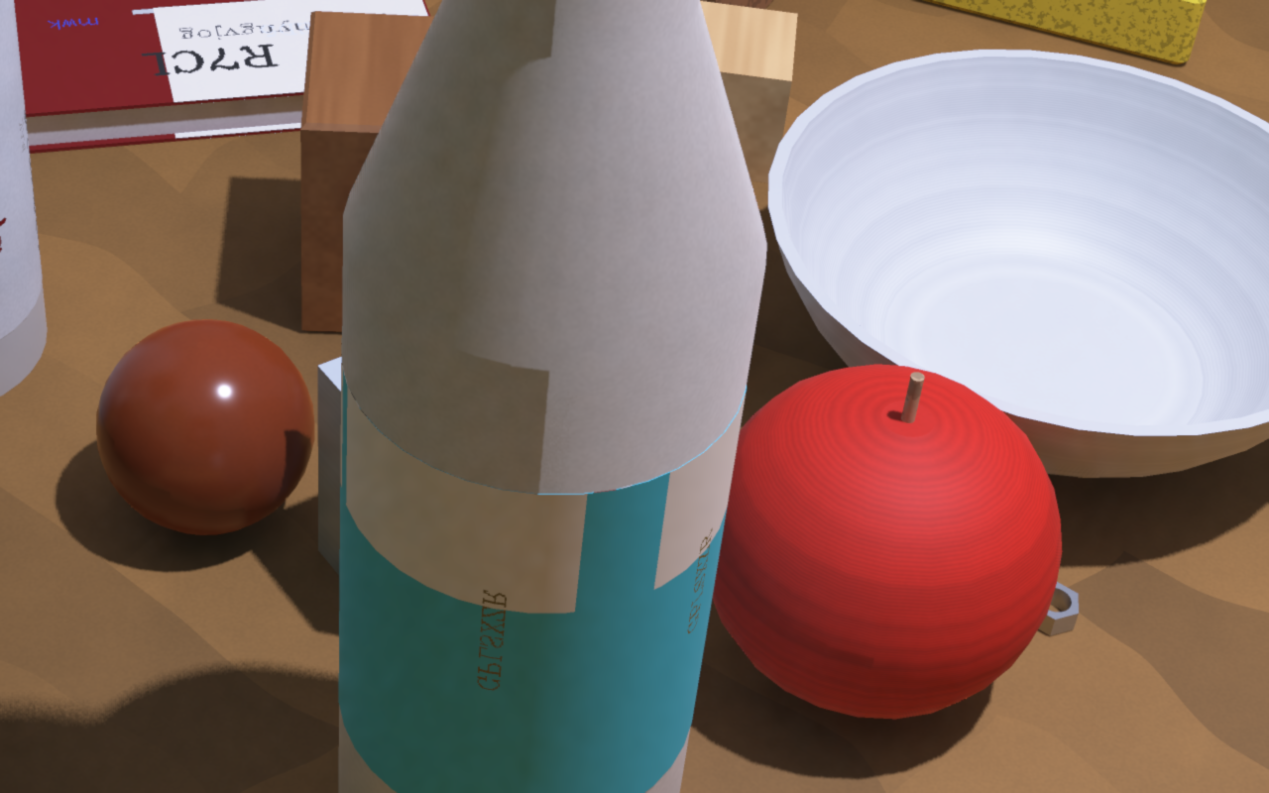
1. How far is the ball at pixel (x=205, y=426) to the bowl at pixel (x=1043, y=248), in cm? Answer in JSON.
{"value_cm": 21.8}
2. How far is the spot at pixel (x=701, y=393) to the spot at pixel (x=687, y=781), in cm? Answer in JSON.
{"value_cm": 13.3}
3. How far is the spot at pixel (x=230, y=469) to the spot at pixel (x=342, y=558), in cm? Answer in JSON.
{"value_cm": 8.8}
